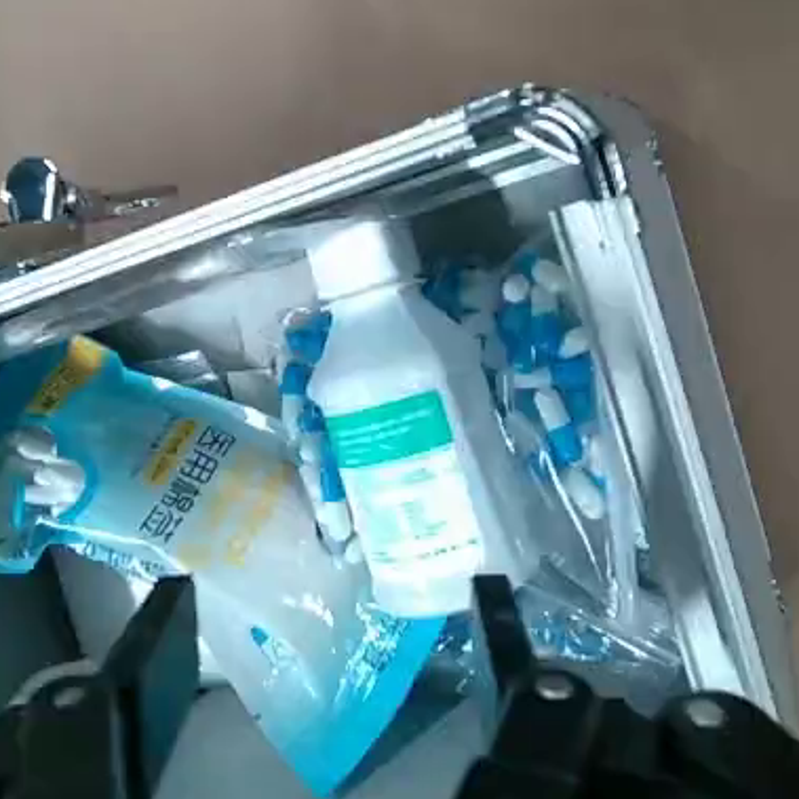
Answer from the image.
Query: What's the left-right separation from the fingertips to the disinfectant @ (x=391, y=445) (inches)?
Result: right 0.4
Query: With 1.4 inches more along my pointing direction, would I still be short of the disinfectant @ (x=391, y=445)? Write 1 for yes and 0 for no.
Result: 1
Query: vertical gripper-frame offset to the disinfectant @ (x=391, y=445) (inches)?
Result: up 0.7
